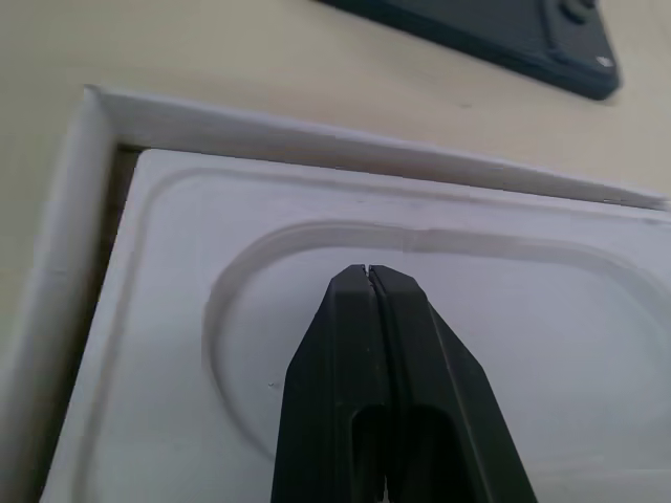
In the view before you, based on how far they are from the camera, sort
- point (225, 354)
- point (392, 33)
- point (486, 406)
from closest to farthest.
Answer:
point (486, 406) < point (225, 354) < point (392, 33)

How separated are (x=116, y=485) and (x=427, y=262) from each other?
8.7cm

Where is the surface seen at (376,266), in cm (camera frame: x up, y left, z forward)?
(-0.3, -1.0, 9.2)

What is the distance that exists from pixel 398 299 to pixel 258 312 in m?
0.035

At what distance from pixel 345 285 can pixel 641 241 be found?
0.122 m

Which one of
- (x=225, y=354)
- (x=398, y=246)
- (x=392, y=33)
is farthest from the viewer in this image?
(x=392, y=33)

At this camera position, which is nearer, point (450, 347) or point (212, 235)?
point (450, 347)

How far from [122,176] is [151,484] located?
0.223ft

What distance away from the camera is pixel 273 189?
107mm

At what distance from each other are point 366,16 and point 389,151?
8.7 cm

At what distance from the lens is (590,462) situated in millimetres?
101

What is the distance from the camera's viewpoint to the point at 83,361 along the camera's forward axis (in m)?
0.075

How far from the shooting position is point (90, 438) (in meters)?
0.070

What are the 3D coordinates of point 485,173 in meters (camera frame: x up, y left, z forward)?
(0.024, -0.048, 0.126)

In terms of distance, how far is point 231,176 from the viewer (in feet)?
0.345

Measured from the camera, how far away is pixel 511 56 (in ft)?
0.605

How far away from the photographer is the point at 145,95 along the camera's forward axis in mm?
92

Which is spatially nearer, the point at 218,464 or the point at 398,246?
the point at 218,464

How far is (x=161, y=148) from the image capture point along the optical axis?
0.343 feet

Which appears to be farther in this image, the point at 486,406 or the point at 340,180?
the point at 340,180

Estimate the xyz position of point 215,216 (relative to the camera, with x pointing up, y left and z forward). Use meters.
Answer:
(0.008, 0.027, 0.099)

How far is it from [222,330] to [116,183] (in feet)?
0.146

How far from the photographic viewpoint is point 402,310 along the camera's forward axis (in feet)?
0.231
